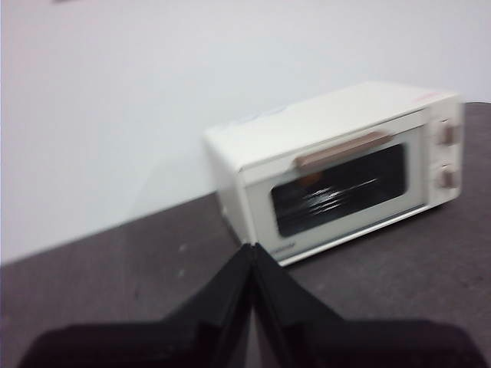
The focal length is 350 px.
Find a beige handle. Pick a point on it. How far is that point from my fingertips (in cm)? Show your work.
Where the fingertips would meet: at (253, 268), depth ~ 12.3 cm
Beige handle: at (376, 138), depth ~ 47.3 cm
Ahead = object depth - fingertip depth = 47.3 - 12.3 = 35.0 cm
Right of the fingertips ~ 16.8 cm
Down from the fingertips ~ -9.2 cm
Straight-line distance = sqrt(ahead**2 + right**2 + down**2) = sqrt(35.0**2 + 16.8**2 + (-9.2)**2) = 39.9 cm
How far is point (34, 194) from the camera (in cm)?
69.0
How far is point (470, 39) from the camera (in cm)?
98.9
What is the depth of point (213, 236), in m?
0.657
